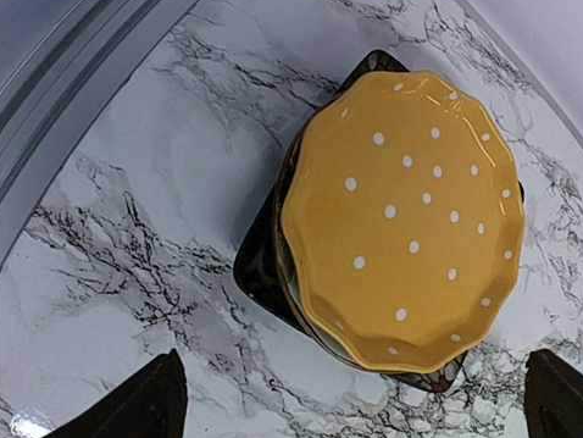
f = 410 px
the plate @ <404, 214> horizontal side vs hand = right
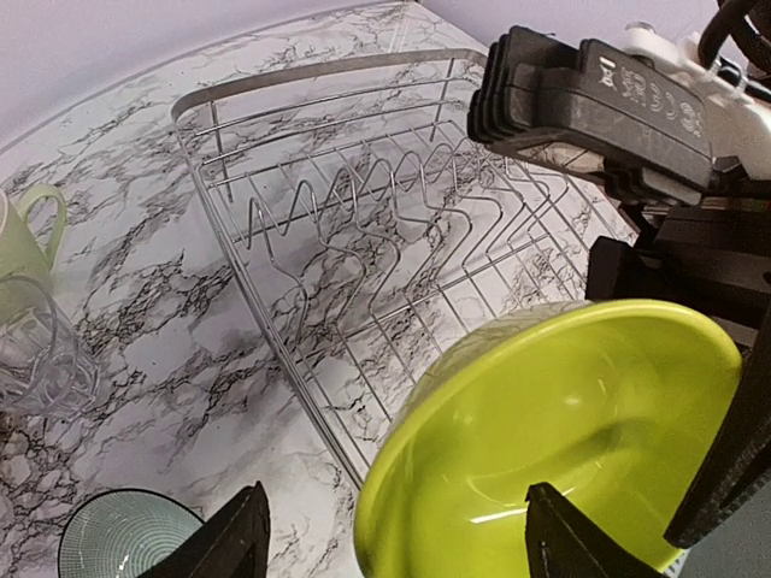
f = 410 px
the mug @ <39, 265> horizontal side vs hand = left
